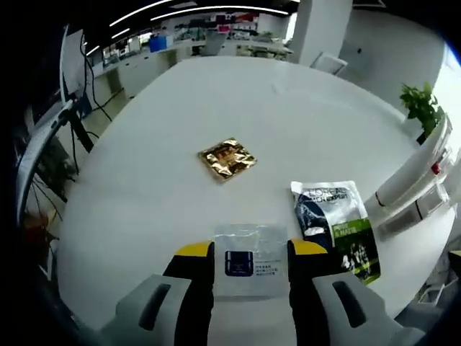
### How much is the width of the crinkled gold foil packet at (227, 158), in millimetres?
Around 59 mm, I'd say.

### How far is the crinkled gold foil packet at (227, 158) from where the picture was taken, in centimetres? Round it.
The depth is 21 cm.

